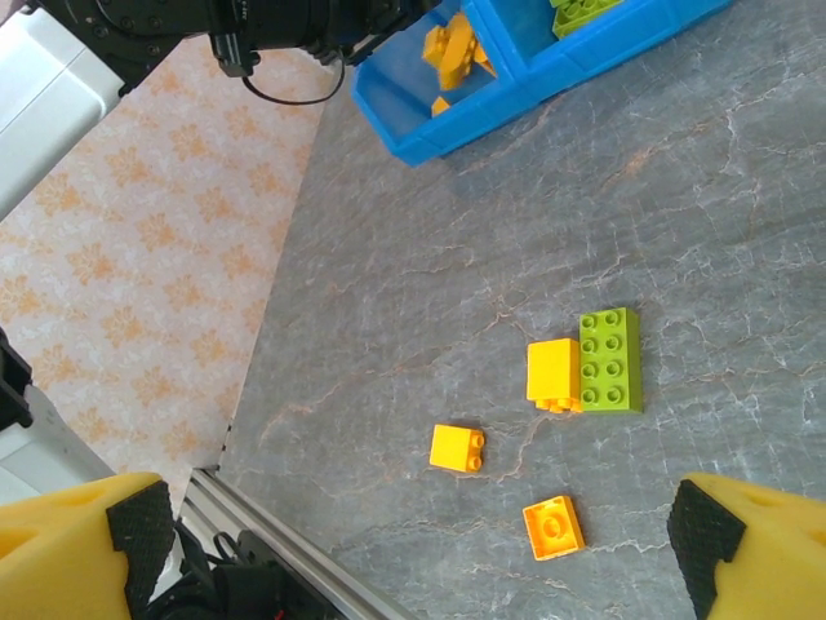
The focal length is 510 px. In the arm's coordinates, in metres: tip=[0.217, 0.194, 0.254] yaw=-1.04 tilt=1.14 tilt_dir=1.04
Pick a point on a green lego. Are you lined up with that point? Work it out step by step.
Green lego: at (609, 335)
Spot straight below the gripper: (786, 531)
Error right in the image ≈ -0.059 m
Error up in the image ≈ 0.115 m
Image right, in the arm's axes = (cos(yaw), sin(yaw)) = (cos(-1.04), sin(-1.04)) = (0.506, -0.862)
Image up, in the arm's axes = (-sin(yaw), cos(yaw)) = (0.862, 0.506)
Move = error right · image right + error up · image up = -0.059 · (0.506, -0.862) + 0.115 · (0.862, 0.506) = (0.069, 0.109) m
New position = tip + move = (0.217, 0.194) + (0.069, 0.109) = (0.286, 0.303) m
Length of the move = √(0.069² + 0.109²) = 0.129 m
Lined up (within 0.02 m)? 0.129 ≥ 0.02, so no
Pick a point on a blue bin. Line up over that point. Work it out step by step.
Blue bin: at (537, 65)
Spot straight below the gripper: (786, 531)
Error right in the image ≈ -0.056 m
Error up in the image ≈ 0.327 m
Image right, in the arm's axes = (cos(yaw), sin(yaw)) = (cos(-1.04), sin(-1.04)) = (0.506, -0.862)
Image up, in the arm's axes = (-sin(yaw), cos(yaw)) = (0.862, 0.506)
Move = error right · image right + error up · image up = -0.056 · (0.506, -0.862) + 0.327 · (0.862, 0.506) = (0.254, 0.214) m
New position = tip + move = (0.217, 0.194) + (0.254, 0.214) = (0.471, 0.408) m
Length of the move = √(0.254² + 0.214²) = 0.332 m
Lined up before moving (within 0.02 m)? 0.332 ≥ 0.02, so no
